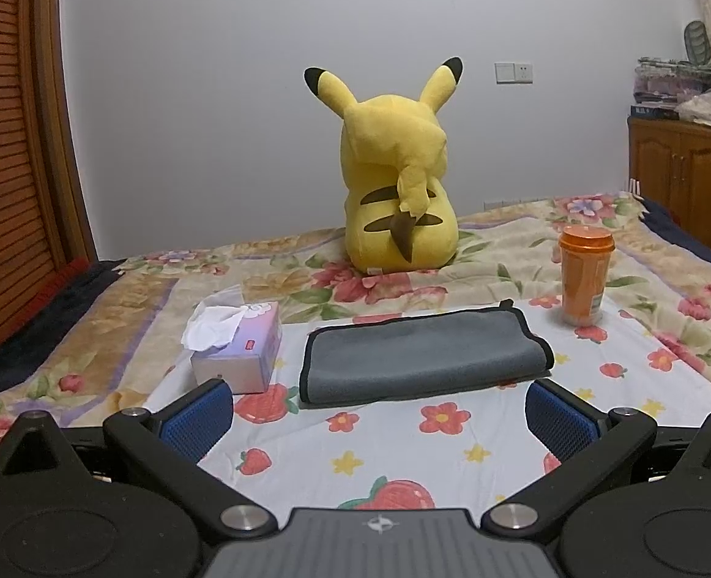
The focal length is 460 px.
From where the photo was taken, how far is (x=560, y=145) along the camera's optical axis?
1.83 metres

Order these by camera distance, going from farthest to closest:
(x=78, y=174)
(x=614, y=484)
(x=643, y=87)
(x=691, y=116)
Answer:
(x=78, y=174)
(x=643, y=87)
(x=691, y=116)
(x=614, y=484)

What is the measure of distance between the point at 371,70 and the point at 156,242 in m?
1.22

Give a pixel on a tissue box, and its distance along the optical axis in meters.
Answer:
[241,350], 0.535 meters

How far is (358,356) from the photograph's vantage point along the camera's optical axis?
585 mm

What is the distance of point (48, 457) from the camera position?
2.99 inches

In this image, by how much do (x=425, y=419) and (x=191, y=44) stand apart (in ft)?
5.93

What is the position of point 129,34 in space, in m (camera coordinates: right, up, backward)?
(-1.007, 1.092, -1.577)

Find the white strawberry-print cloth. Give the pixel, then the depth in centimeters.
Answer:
(440, 442), 43.2 centimeters

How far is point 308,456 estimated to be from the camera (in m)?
0.43

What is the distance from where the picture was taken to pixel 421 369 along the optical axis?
1.733 feet

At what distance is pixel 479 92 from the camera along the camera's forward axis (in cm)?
175.1

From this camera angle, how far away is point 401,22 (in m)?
1.63

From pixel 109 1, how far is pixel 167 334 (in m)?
1.73

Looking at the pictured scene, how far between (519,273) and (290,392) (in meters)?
0.53

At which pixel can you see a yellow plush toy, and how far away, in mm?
[400, 185], 844 mm

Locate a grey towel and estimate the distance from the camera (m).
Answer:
(421, 359), 0.553 m

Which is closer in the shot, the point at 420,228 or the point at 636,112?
the point at 420,228

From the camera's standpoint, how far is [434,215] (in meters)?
0.90

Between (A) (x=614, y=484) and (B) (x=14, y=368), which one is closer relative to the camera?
(A) (x=614, y=484)

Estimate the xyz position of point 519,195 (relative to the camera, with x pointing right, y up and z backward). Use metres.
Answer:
(0.734, 0.420, -1.927)

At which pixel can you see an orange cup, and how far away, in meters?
(585, 277), 0.571 meters
